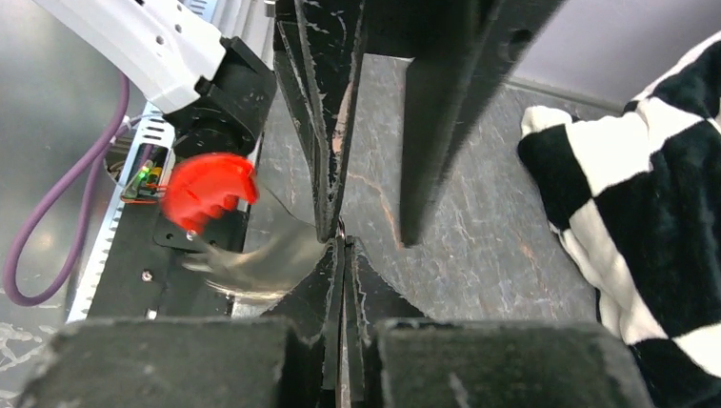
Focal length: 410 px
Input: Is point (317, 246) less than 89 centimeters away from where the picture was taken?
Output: yes
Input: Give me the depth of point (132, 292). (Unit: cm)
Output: around 35.8 centimeters
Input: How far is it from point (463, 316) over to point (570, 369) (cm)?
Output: around 43.9 centimeters
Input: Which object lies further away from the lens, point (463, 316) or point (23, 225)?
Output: point (463, 316)
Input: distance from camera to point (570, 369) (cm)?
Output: around 3.2 centimeters
